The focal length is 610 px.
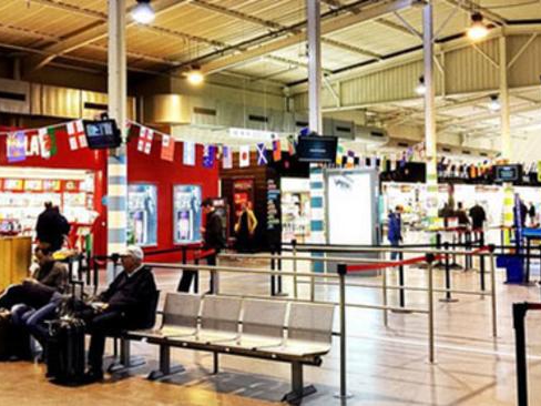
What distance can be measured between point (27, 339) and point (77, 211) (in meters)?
8.87

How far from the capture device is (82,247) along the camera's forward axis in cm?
1441

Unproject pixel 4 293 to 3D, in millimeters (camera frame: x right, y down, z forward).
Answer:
(-2813, 958, 6580)

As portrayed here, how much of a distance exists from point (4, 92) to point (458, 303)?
1101cm

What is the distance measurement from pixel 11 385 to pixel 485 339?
4655mm

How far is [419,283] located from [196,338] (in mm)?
7012

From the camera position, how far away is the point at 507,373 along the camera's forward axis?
5188mm

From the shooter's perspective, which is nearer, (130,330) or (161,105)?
(130,330)

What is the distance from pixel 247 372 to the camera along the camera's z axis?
544cm

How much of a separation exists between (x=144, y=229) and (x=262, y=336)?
38.0ft

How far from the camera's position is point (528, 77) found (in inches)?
635

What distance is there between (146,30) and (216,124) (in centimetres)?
394

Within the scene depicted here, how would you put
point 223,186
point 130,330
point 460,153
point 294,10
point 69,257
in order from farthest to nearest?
point 460,153 → point 223,186 → point 294,10 → point 69,257 → point 130,330

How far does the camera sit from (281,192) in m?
19.6

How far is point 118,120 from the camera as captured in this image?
932cm

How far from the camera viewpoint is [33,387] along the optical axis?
5.17 meters

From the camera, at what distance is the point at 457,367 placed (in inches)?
213

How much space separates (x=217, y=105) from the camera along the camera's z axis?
17.3m

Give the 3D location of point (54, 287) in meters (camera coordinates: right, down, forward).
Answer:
(-2.22, 0.87, 6.37)

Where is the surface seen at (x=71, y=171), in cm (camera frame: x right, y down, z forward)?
(-479, -76, 1493)

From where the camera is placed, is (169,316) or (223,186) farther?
(223,186)

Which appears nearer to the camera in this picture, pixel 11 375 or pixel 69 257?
pixel 11 375

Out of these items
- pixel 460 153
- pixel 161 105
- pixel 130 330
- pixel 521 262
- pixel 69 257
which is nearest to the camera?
pixel 130 330
